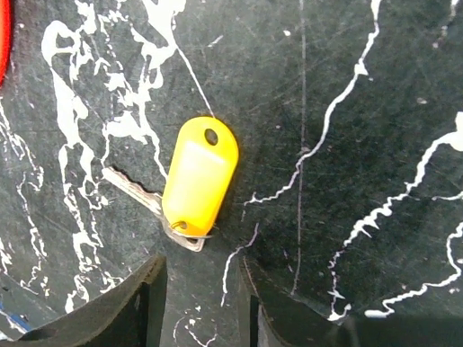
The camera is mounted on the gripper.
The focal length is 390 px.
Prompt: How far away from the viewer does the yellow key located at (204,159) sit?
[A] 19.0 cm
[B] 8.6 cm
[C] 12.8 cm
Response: C

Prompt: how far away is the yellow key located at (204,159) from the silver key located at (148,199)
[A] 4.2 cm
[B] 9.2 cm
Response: A

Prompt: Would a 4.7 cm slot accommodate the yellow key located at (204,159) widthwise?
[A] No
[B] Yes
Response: B

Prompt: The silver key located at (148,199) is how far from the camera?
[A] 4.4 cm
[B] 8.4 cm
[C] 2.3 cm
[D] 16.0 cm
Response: D

